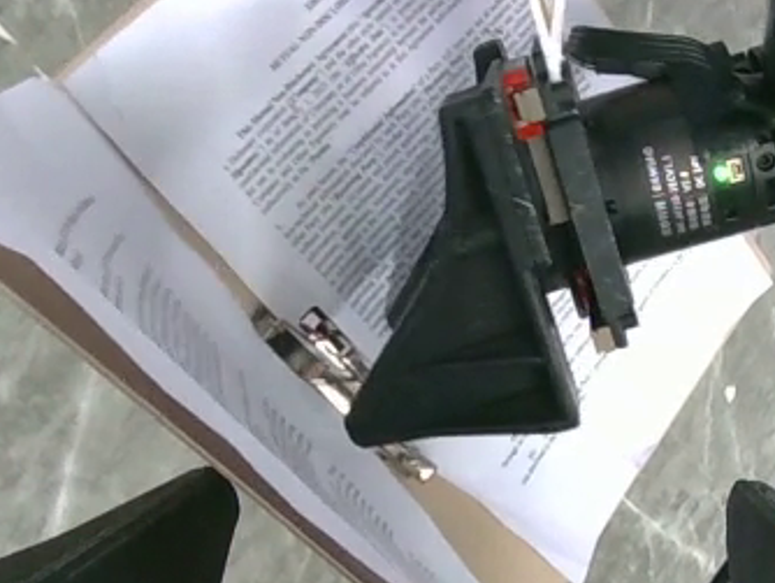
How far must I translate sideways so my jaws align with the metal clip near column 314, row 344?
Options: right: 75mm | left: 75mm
left: 75mm
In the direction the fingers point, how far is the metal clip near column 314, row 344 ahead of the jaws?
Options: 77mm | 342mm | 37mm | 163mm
163mm
